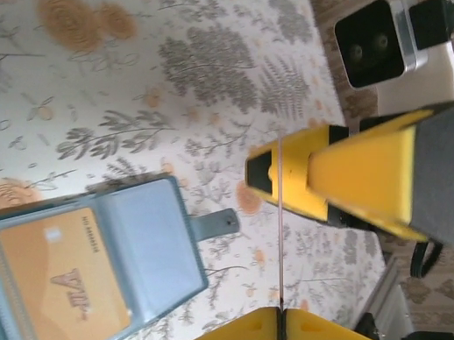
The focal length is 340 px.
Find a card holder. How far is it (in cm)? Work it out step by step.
Location: (89, 268)
Edge pixels: (50, 205), (131, 332)
Size in the image = √((131 − 50)² + (332 − 205)²) = 151 px
True size ≈ 10.0 cm
Distance from the camera = focal length × true size / size in the image = 340 × 10.0 / 151 = 22.5 cm
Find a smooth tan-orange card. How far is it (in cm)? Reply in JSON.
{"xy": [56, 255], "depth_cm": 20.6}
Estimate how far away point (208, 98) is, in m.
0.356
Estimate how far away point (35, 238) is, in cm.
19.8
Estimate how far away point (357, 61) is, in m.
0.192
